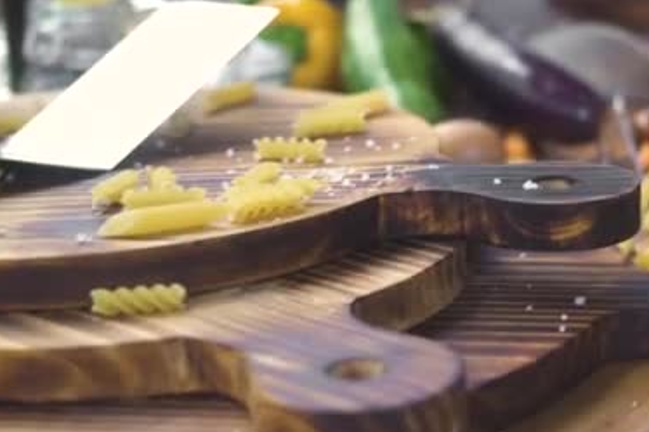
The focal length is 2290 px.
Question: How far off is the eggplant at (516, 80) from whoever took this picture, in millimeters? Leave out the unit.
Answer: 1693

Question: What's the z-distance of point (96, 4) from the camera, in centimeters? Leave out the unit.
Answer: 159.1

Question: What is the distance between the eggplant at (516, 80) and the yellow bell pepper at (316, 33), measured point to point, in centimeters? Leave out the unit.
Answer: 18.4

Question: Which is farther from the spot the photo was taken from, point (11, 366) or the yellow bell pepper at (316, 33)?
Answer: yellow bell pepper at (316, 33)

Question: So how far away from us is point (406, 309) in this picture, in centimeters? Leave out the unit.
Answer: 115.8

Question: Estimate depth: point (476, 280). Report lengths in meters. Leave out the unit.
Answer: 1.241

